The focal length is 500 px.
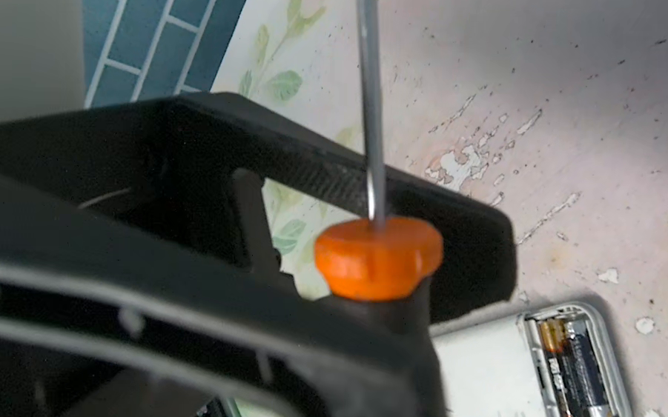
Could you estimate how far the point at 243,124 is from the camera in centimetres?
10.8

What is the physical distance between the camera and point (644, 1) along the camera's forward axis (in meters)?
0.22

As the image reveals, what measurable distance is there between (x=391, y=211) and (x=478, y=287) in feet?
0.07

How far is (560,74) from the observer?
24.3cm

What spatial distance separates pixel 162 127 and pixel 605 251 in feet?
0.63

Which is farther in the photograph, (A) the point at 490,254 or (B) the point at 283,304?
(A) the point at 490,254

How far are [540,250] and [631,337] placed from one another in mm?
53

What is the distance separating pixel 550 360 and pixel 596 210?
6.7cm

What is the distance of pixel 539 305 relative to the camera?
23.6cm

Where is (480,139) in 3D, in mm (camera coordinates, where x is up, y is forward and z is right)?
(36, 275, 84)

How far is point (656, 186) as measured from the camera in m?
0.20

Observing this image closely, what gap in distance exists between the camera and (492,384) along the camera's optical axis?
23.1 centimetres

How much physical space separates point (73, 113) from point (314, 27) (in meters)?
0.34

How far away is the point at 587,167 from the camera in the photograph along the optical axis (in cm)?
22.7

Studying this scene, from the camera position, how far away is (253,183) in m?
0.12

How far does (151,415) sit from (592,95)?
22.0 centimetres

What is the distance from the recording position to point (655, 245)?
0.20 metres

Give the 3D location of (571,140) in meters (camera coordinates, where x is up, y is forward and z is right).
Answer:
(0.031, 0.234, 0.117)

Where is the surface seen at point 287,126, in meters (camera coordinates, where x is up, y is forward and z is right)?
(0.016, 0.109, -0.009)
